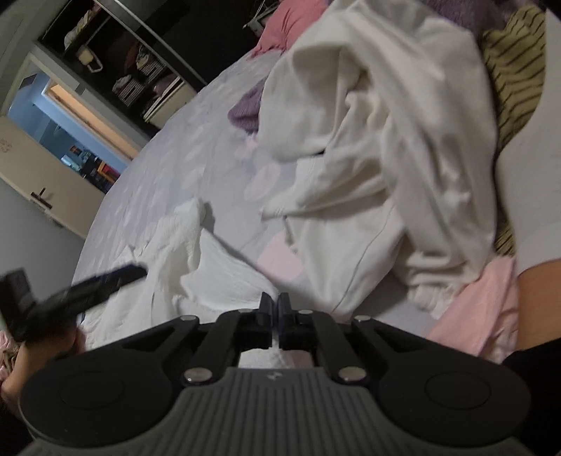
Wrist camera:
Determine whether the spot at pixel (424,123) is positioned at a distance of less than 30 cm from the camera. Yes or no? yes
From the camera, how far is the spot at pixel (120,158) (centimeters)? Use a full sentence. The spot at pixel (120,158) lies at roughly 312.1 cm from the camera.
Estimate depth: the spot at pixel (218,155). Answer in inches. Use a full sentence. The spot at pixel (218,155) lies at roughly 17.9 in from the camera.
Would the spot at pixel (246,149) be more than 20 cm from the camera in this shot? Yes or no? yes
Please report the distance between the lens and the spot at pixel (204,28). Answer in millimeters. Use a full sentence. The camera sees the spot at pixel (204,28) at a depth of 1589 mm.
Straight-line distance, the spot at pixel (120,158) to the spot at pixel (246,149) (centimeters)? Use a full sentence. The spot at pixel (120,158) and the spot at pixel (246,149) are 363.1 cm apart.
